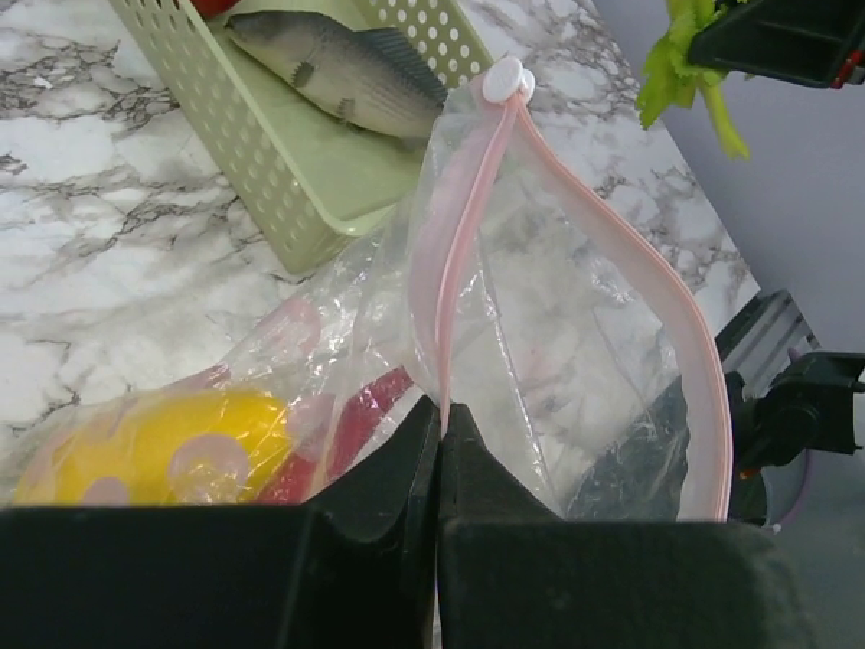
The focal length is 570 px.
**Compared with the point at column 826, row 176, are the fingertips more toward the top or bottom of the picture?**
Bottom.

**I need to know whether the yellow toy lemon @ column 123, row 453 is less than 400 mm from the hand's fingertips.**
Yes.

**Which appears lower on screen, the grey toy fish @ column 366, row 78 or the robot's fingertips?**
The robot's fingertips.

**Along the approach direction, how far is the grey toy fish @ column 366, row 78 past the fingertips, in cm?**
32.8 cm.

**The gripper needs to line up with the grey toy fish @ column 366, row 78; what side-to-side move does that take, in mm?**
65 mm to the left.

